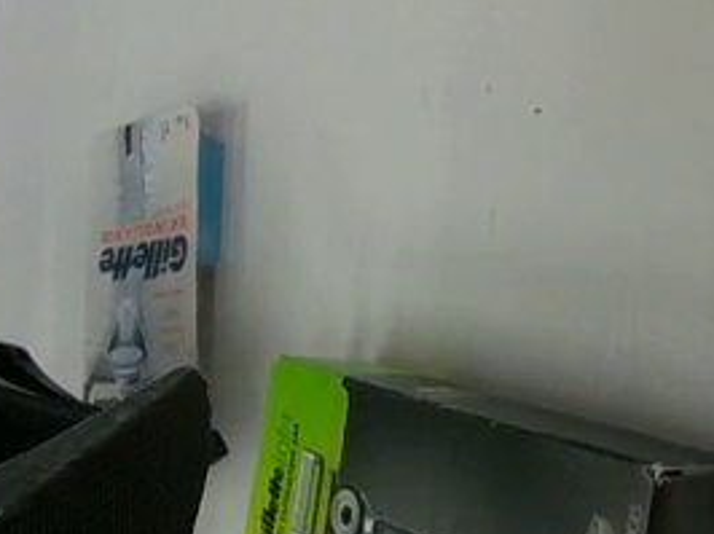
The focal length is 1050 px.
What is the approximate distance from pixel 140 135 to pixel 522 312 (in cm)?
26.5

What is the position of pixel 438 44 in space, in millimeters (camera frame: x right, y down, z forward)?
(35, -95, 448)

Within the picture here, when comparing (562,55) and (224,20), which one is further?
(224,20)

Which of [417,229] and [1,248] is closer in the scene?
[417,229]

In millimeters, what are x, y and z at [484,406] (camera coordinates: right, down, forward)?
(44, 47, 356)

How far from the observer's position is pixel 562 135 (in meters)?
0.392

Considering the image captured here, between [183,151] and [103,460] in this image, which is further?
[183,151]

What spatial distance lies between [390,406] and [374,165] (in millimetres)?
139

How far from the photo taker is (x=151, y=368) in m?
0.551

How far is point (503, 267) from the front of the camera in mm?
407

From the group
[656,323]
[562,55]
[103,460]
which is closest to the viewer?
[103,460]

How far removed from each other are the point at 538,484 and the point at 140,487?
20.7 centimetres

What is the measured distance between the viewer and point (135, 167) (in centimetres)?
57.9

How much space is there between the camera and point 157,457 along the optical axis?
0.438 feet

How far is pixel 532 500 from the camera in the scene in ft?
1.036

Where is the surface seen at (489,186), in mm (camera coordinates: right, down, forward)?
(53, -32, 417)

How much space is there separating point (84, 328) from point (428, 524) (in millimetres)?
351

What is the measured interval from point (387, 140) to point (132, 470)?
0.352 metres

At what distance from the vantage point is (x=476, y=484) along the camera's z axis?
1.095 feet

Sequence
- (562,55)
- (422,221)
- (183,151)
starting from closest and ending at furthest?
(562,55)
(422,221)
(183,151)

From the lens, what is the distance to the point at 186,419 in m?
0.144

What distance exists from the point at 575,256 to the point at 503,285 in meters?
0.037

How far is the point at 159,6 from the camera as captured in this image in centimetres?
62.6
